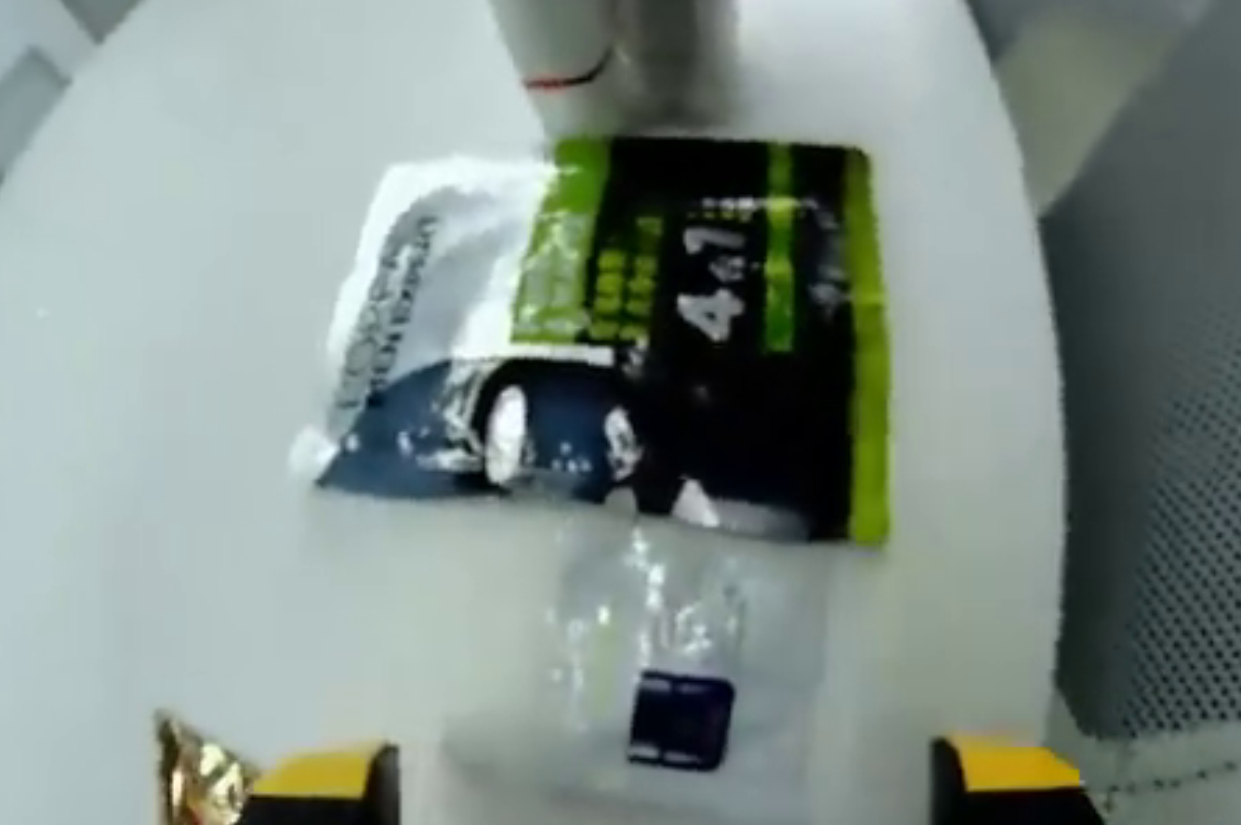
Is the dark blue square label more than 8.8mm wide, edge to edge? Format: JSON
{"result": true}
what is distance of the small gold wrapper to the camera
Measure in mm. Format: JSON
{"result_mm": 136}
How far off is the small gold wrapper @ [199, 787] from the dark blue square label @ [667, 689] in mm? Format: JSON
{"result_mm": 161}
